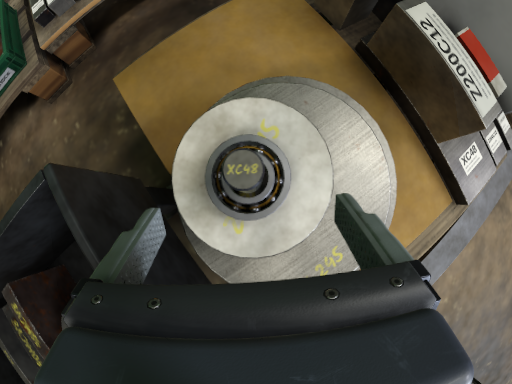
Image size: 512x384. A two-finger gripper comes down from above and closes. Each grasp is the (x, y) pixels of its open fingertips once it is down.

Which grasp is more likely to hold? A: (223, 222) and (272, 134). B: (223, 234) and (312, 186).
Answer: A

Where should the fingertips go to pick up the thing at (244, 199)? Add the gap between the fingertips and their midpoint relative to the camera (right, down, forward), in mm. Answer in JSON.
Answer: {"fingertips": [[198, 190], [298, 166]], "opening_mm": 90, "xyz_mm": [-7, -12, 228]}

